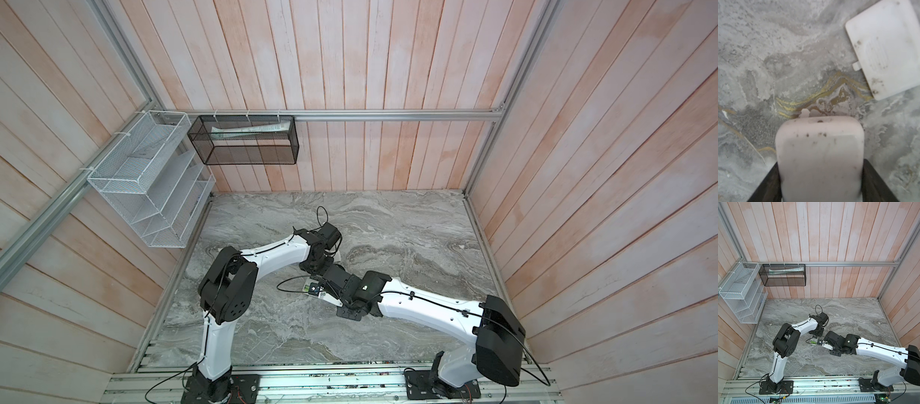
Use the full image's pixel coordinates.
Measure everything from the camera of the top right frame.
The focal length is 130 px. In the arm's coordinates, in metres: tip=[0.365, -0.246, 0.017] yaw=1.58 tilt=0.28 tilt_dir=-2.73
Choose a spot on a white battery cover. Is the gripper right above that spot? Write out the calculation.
White battery cover: pixel (887, 45)
Where the gripper would land: (819, 169)
Error right in the image ≈ 0.039 m
Error up in the image ≈ 0.078 m
Image right, in the arm's axes = (cos(yaw), sin(yaw)) = (cos(1.58), sin(1.58)) = (-0.009, 1.000)
Image up, in the arm's axes = (-sin(yaw), cos(yaw)) = (-1.000, -0.009)
Move = error right × image right + error up × image up = 0.039 × (-0.009, 1.000) + 0.078 × (-1.000, -0.009) = (-0.078, 0.038) m
Goal = tip + move = (0.365, -0.246) + (-0.078, 0.038) = (0.287, -0.208) m
Length of the move = √((-0.078)² + 0.038²) = 0.087 m
Lined up (within 0.02 m)? 0.087 ≥ 0.02, so no
